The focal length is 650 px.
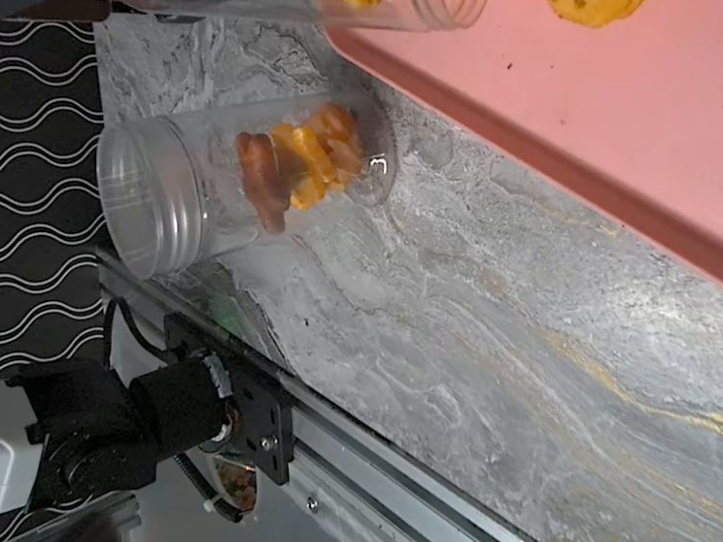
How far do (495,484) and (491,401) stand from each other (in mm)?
42

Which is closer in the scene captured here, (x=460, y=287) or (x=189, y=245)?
(x=189, y=245)

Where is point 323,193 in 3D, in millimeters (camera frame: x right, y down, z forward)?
(-18, -39, 341)

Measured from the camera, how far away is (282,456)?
0.502m

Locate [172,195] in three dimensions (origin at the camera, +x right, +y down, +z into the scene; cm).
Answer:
(-7.5, -3.1, 27.9)

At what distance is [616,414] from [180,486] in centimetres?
54.4

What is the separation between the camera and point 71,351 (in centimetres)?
81.1

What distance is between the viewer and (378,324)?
0.392m

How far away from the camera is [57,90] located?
0.728 m

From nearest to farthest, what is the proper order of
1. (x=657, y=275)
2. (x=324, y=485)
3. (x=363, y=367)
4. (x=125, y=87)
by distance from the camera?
1. (x=657, y=275)
2. (x=363, y=367)
3. (x=324, y=485)
4. (x=125, y=87)

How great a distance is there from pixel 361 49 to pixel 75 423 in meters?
0.303

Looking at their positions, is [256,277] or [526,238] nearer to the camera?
[526,238]

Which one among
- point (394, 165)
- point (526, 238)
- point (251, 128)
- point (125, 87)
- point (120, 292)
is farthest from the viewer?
point (120, 292)

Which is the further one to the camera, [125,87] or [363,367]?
[125,87]

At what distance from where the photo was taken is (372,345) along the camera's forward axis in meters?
0.402

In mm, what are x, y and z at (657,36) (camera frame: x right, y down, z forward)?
(104, -77, 210)

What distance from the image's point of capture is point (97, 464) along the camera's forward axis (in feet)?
1.568

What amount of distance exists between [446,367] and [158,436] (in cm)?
25.9

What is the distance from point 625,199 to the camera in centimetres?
23.5

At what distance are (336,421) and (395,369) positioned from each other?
8.3 centimetres

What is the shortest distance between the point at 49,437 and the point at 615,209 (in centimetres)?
38.4

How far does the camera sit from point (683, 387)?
9.39 inches

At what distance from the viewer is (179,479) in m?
0.710
